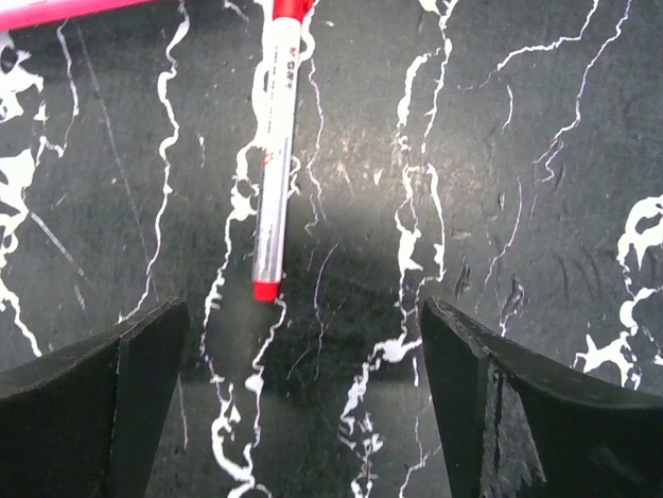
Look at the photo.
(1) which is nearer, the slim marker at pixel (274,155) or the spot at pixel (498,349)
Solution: The spot at pixel (498,349) is the nearer one.
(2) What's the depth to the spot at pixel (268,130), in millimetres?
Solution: 165 millimetres from the camera.
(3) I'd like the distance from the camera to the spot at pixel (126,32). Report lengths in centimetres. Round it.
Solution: It's 17 centimetres away.
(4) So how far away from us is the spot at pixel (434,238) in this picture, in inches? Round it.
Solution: Approximately 7 inches.
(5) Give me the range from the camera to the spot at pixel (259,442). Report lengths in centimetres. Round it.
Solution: Maybe 18 centimetres.
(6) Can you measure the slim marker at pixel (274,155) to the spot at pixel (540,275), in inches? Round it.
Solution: Somewhere around 4 inches.
